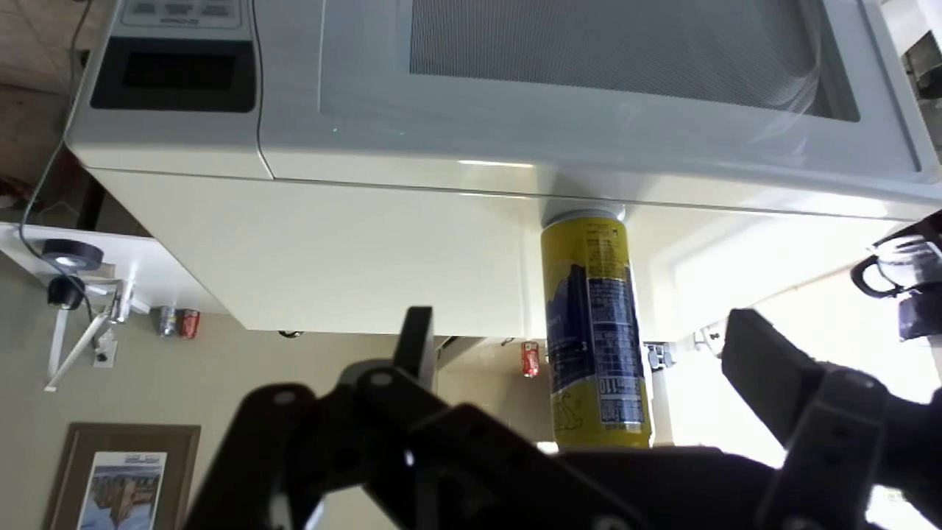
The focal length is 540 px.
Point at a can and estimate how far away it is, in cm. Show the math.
Location: (593, 339)
Edge pixels: (547, 334), (637, 327)
Apparent size = √((637 − 547)² + (334 − 327)²) = 90 px
True size ≈ 5.3 cm
Distance from the camera = focal length × true size ÷ apparent size = 540 × 5.3 ÷ 90 = 31.8 cm
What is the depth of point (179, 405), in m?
2.407
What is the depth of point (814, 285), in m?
1.400
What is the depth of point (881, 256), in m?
1.046
